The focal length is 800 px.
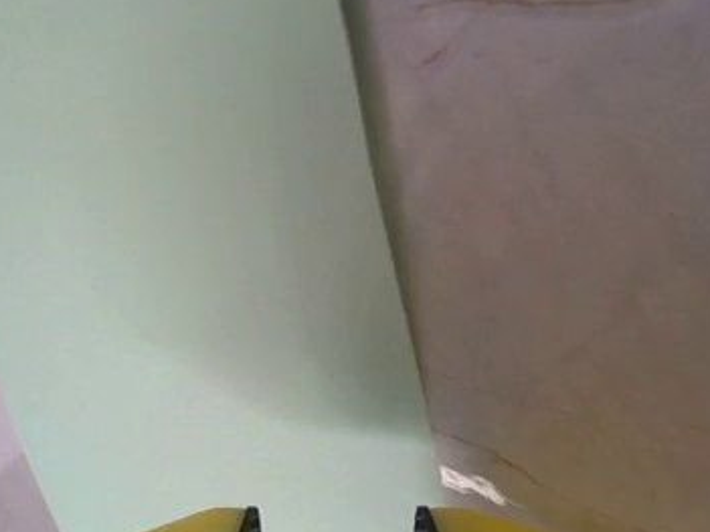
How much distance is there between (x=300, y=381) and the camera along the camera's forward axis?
10.5cm

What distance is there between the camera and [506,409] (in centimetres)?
8.8

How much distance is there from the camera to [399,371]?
0.09 metres

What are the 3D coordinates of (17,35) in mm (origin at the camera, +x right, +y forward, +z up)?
(-45, 103, 31)

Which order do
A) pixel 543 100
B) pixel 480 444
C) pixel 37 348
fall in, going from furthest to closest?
pixel 37 348
pixel 480 444
pixel 543 100

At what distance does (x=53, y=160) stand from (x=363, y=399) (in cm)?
5.6

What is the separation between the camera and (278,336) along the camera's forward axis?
0.10m

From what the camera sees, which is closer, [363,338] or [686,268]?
[686,268]

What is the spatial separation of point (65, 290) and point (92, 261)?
12mm

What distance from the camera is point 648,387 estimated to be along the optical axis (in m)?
0.08

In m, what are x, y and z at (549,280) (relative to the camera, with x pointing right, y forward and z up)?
(0.018, 0.076, -0.001)

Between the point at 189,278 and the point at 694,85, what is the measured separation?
2.72 inches

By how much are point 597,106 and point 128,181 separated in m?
0.06

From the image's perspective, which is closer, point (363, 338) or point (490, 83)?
point (490, 83)

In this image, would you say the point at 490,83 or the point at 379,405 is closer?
the point at 490,83

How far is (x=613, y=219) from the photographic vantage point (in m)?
0.07

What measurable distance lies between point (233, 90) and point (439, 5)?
28mm

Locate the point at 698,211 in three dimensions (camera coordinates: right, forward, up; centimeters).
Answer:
(2.8, 6.5, 0.4)

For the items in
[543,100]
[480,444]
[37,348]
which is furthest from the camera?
[37,348]

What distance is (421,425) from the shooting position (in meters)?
0.10

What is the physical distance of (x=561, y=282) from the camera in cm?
7.6

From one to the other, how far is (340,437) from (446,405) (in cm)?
2.0

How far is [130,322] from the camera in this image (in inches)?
4.79
